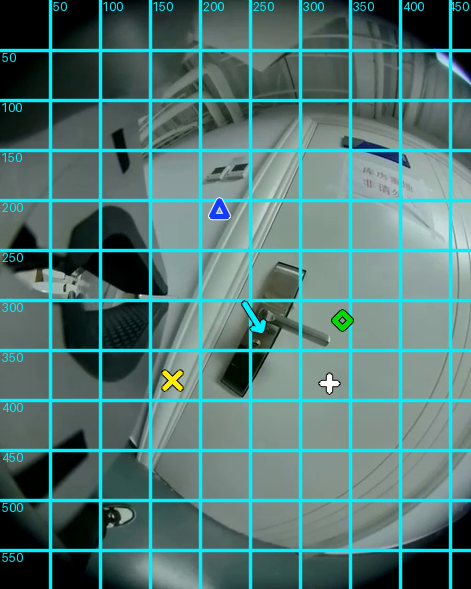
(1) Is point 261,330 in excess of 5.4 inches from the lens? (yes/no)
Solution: Yes.
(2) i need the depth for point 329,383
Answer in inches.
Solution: 9.0 inches.
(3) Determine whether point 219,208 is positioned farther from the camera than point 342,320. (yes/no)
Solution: Yes.
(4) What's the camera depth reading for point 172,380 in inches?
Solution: 14.0 inches.
